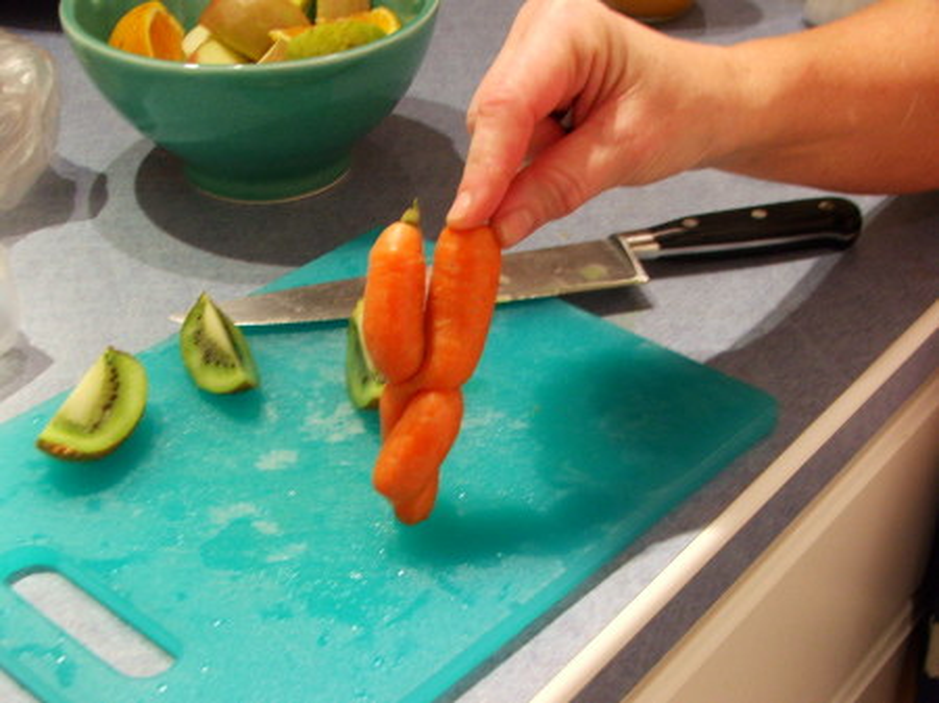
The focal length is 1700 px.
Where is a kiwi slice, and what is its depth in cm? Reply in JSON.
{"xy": [99, 409], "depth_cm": 71.5}
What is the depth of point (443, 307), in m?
0.660
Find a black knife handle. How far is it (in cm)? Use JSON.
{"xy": [752, 230], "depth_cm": 81.2}
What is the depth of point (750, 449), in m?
0.722
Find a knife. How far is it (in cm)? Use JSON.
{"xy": [591, 261], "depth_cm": 80.0}
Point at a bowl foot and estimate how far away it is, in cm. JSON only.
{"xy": [268, 184], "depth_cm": 86.1}
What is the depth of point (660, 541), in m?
0.684
